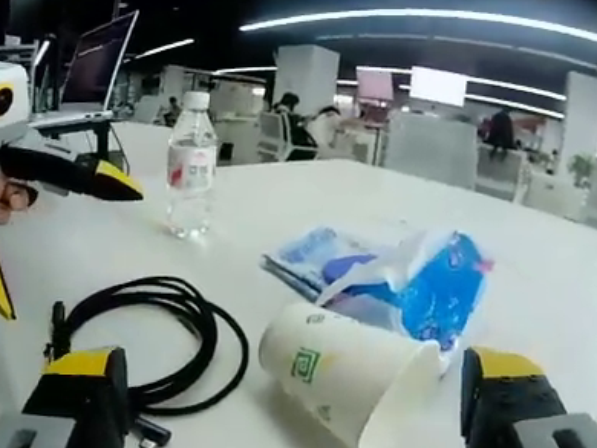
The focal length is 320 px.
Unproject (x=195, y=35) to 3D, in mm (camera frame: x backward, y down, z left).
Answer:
(-4548, -3116, 1708)

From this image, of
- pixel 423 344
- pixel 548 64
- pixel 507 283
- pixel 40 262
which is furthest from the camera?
pixel 548 64

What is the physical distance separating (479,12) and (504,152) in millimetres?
2326

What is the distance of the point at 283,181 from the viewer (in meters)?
0.74

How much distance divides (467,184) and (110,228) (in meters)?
1.55

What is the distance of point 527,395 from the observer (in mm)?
65

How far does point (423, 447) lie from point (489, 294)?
237mm

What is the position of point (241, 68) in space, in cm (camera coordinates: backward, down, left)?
(-481.0, -254.1, 92.7)

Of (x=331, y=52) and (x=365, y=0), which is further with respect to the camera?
(x=331, y=52)

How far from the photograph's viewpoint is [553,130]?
3816 millimetres

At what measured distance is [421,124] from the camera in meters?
1.51

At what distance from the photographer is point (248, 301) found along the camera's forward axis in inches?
10.99

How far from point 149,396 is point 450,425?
17.9cm

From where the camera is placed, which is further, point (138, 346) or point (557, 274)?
point (557, 274)

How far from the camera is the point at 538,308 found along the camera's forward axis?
294 mm

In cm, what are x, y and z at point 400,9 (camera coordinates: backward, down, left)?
(-348.2, -282.1, -137.9)

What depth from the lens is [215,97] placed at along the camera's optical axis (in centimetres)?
486.0

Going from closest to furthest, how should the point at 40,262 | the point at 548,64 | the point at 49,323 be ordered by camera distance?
the point at 49,323
the point at 40,262
the point at 548,64

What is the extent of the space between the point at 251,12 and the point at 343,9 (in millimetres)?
1424

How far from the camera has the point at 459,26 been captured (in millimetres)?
3605

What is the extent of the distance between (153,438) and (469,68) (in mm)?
5303

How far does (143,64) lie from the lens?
4.57 m
